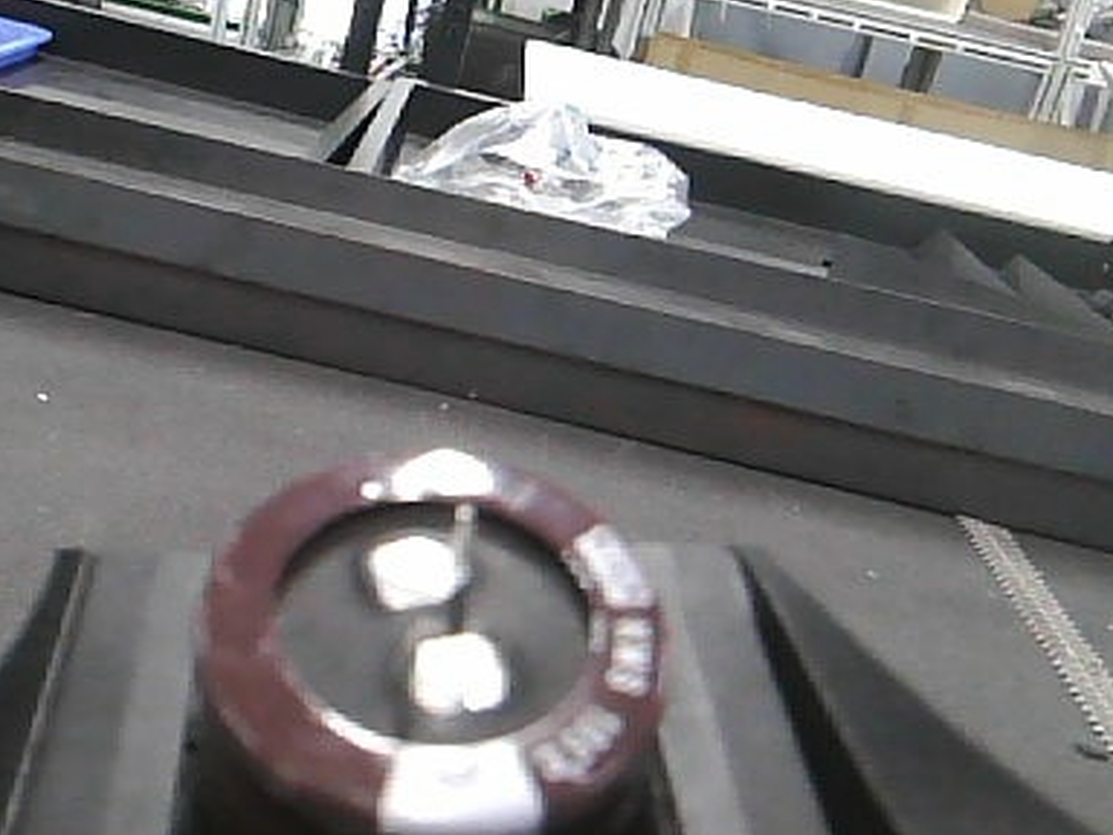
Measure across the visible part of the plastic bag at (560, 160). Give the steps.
Physical size ~ 26.4 cm
Opposite edges: (444, 135), (685, 188)
Size in pixels = sqrt((685 - 444)**2 + (188 - 135)**2) = 247 px
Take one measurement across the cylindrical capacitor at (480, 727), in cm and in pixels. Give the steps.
Physical size ~ 2.8 cm
Opposite edges: (201, 727), (656, 727)
Size in pixels = 656 - 201 = 455 px
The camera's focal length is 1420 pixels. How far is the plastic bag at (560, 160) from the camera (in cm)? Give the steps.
Distance from the camera = focal length * physical size / size in pixels = 1420 * 26.4 / 247 = 151.8 cm
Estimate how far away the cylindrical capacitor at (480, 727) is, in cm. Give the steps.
Distance from the camera = focal length * physical size / size in pixels = 1420 * 2.8 / 455 = 8.7 cm
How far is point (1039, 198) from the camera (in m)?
1.940
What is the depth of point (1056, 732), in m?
0.595
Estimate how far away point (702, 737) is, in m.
0.092
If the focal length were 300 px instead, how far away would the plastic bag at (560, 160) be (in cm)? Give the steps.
Distance from the camera = focal length * physical size / size in pixels = 300 * 26.4 / 247 = 32.1 cm
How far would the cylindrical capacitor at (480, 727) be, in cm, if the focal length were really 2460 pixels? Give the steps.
Distance from the camera = focal length * physical size / size in pixels = 2460 * 2.8 / 455 = 15.1 cm
